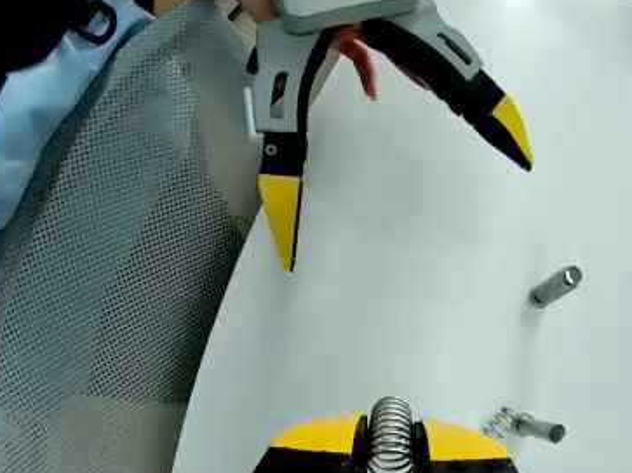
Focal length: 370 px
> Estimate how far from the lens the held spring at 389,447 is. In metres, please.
Approximately 0.091 m.
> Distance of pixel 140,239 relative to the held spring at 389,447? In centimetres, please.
Approximately 24.4 cm.
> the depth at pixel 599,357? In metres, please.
Approximately 0.202 m.
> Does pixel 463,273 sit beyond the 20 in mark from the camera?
Nope.
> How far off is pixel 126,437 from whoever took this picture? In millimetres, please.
Approximately 225 mm.
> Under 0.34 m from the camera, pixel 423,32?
Yep.
